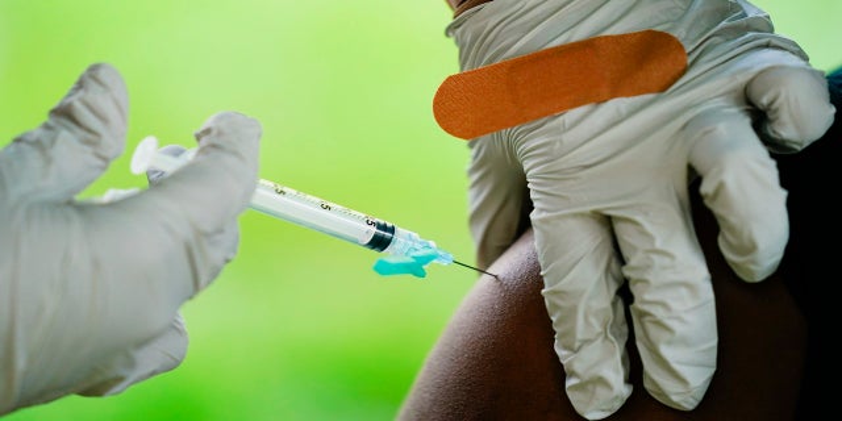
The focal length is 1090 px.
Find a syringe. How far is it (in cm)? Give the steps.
Pixel: (321, 217)
Opposite edges: (137, 149), (495, 275)
Apparent size = √((495 − 137)² + (275 − 149)²) = 380 px
Real size ≈ 11.3 cm
Depth = focal length × real size ÷ apparent size = 1090 × 11.3 ÷ 380 = 32.4 cm
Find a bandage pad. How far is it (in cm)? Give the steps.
Pixel: (557, 80)
Opposite edges: (433, 112), (683, 51)
Apparent size = √((683 − 433)² + (112 − 51)²) = 257 px
Real size ≈ 7.3 cm
Depth = focal length × real size ÷ apparent size = 1090 × 7.3 ÷ 257 = 31.0 cm
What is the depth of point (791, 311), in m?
0.28
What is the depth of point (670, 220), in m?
0.28
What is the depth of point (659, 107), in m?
0.30
